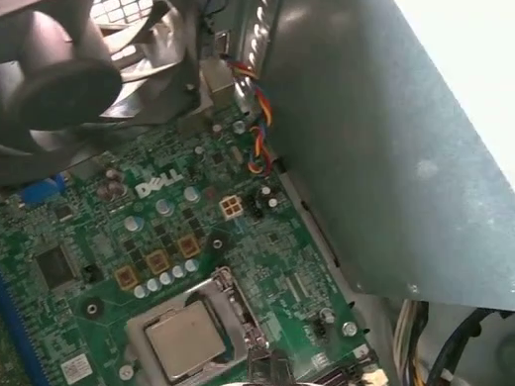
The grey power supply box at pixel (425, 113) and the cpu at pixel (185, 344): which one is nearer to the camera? Looks like the grey power supply box.
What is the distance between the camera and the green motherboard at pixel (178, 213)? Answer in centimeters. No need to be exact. 22 cm or so.
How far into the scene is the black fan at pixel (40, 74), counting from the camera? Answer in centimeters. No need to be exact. 11 cm from the camera.
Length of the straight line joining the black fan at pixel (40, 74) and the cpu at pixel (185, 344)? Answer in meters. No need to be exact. Somewhere around 0.15 m.
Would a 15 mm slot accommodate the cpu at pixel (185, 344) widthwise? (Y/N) N
